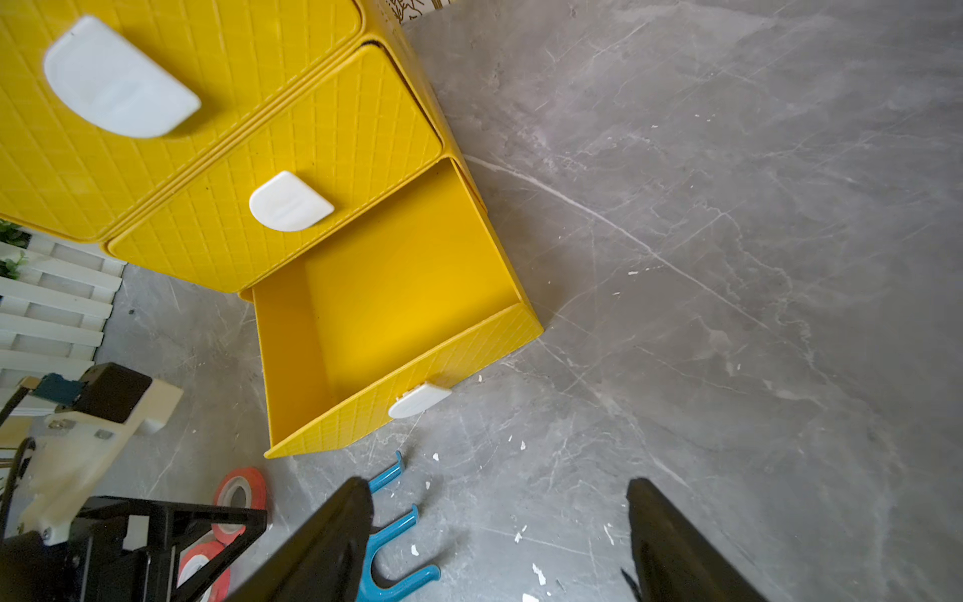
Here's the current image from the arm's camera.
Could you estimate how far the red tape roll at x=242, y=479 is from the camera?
28.7 cm.

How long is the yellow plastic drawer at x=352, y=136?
18.7 cm.

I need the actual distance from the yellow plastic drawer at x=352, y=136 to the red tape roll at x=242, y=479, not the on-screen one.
28.1 cm.

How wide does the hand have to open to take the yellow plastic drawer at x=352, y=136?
7.2 cm.

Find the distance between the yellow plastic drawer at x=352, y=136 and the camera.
18.7 cm.

